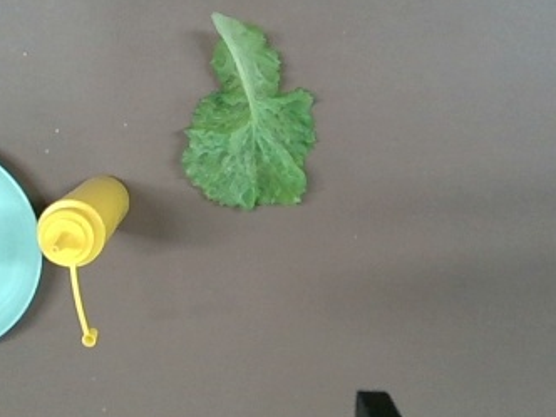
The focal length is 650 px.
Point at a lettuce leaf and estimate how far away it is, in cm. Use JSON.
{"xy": [252, 134], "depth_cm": 55.8}
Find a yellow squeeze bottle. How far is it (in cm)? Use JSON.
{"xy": [77, 225], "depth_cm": 42.9}
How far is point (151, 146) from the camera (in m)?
0.578
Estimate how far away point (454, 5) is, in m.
0.558
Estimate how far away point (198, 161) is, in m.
0.571
